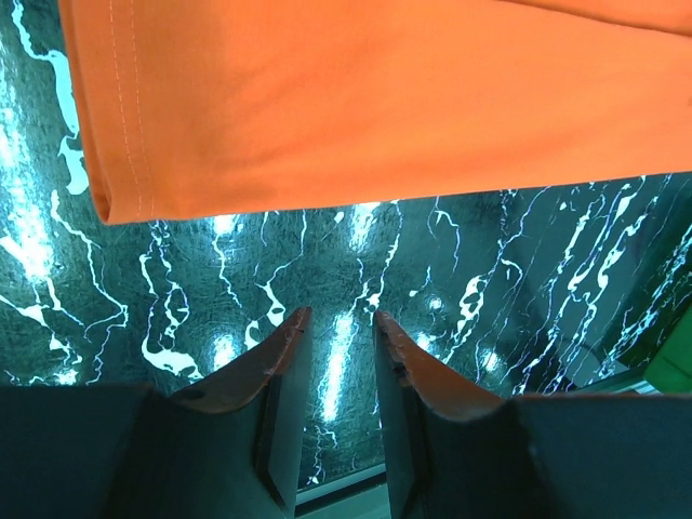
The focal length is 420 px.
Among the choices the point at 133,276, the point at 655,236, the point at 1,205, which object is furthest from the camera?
the point at 655,236

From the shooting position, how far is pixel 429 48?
0.647ft

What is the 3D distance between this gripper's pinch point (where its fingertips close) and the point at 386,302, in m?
0.138

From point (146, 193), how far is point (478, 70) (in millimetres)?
171

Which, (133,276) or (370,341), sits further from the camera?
(370,341)

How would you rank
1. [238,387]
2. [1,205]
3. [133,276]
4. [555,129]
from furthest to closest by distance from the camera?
[555,129] > [133,276] > [1,205] > [238,387]

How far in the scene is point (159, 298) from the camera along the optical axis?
21.0 centimetres

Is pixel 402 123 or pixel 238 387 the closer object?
pixel 238 387

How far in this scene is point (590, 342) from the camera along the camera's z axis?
47.0 centimetres

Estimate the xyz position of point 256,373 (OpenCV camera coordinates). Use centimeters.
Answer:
(-1.9, 2.3, 8.6)

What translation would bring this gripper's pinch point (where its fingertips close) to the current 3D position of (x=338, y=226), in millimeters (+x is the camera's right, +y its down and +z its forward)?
(-3, -40, 86)

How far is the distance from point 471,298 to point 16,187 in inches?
11.18

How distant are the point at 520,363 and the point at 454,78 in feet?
1.013

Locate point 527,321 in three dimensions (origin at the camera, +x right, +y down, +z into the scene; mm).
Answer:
(163, 53, 382)

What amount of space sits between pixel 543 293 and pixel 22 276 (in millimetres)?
366

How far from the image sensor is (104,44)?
141mm

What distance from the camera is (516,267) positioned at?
0.330m

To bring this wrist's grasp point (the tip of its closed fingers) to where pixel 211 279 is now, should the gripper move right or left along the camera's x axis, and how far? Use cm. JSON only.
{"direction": "left", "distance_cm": 6.8}

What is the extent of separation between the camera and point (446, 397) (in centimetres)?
7.3

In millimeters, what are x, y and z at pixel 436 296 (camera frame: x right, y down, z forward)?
(64, 24, 305)

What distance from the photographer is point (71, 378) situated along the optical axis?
0.211 m

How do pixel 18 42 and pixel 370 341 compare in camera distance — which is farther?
pixel 370 341

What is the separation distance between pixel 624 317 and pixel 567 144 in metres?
0.299

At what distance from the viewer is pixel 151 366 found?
0.748 feet

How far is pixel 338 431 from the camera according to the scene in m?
0.341

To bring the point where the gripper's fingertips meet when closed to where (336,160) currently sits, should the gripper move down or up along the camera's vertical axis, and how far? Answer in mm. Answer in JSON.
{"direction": "up", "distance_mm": 69}
